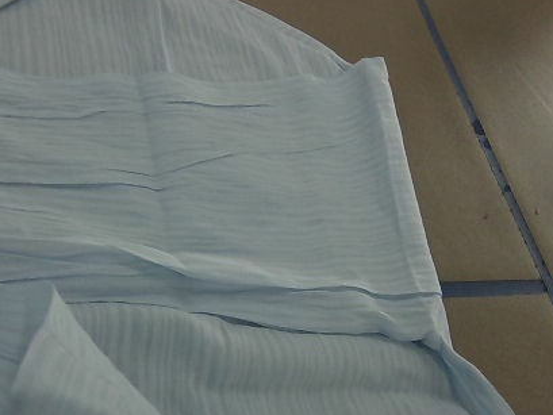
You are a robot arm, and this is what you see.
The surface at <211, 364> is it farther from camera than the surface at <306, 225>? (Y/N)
N
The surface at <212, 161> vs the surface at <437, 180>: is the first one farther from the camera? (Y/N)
N
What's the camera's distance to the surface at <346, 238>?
About 13.4 inches
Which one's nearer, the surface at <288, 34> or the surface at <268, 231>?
The surface at <268, 231>
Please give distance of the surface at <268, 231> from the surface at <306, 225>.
About 1.0 inches
